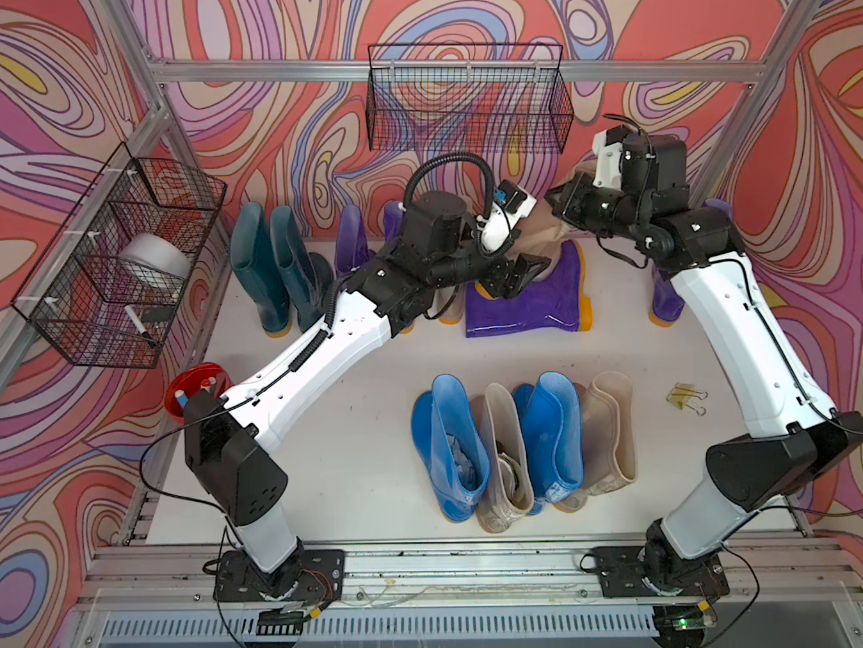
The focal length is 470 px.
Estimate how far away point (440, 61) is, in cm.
92.5
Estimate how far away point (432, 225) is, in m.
0.52
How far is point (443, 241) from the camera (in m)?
0.55
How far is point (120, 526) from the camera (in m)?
0.83
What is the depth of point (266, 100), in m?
0.98
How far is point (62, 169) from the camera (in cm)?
71.3
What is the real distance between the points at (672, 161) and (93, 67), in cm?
89.6
